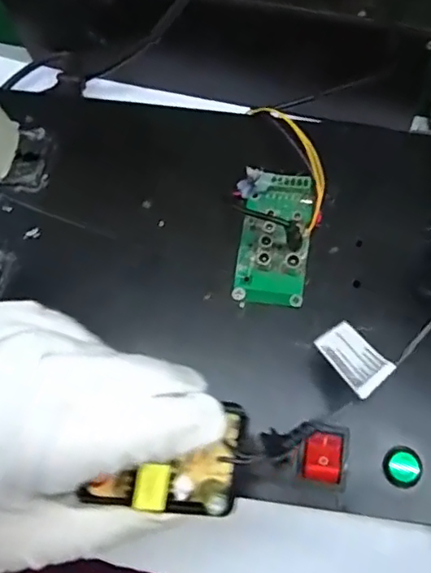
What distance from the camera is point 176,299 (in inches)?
13.10

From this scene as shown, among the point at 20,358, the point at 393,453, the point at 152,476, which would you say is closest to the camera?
the point at 20,358

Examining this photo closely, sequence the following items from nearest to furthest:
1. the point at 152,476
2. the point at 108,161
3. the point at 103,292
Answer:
1. the point at 152,476
2. the point at 103,292
3. the point at 108,161

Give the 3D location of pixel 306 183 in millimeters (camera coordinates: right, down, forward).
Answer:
(54, -62, 335)

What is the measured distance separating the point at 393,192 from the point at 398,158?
26mm

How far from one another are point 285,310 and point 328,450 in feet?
0.254

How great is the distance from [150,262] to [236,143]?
9.2 centimetres

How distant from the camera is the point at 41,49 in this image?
449mm

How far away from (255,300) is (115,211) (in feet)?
0.347

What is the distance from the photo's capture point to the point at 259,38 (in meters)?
0.411

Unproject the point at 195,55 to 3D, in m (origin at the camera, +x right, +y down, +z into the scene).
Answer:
(-0.014, -0.174, 0.423)

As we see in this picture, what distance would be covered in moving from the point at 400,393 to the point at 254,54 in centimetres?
26.8

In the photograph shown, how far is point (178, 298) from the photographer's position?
333mm

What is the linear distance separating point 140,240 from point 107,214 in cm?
2.9

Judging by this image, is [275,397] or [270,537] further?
[270,537]

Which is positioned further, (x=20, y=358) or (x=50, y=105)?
(x=50, y=105)

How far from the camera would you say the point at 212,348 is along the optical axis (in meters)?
0.323

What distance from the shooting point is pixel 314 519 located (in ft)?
1.164

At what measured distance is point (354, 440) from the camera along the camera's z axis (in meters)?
0.298

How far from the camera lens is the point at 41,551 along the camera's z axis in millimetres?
207

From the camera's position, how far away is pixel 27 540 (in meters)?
0.200

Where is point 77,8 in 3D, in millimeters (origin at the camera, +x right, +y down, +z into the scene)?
(-95, -194, 399)

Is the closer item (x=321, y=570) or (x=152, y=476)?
(x=152, y=476)
